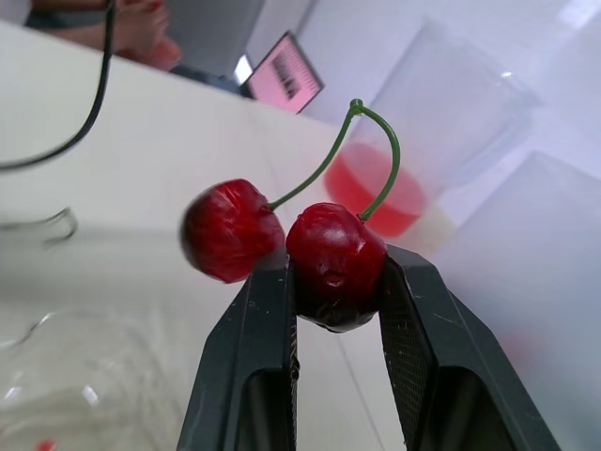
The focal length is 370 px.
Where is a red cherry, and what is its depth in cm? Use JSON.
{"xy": [230, 225], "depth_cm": 9.5}
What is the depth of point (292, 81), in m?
0.942
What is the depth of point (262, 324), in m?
0.064
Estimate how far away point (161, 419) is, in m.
0.246
